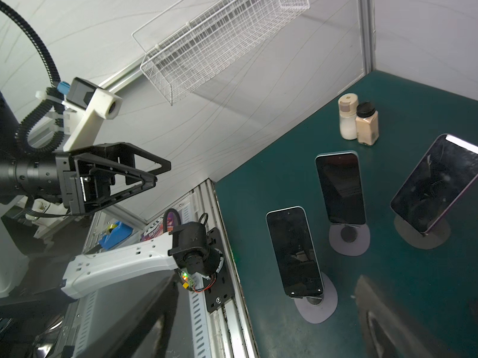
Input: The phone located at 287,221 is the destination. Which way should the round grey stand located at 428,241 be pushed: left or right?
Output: left
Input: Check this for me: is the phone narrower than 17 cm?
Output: yes
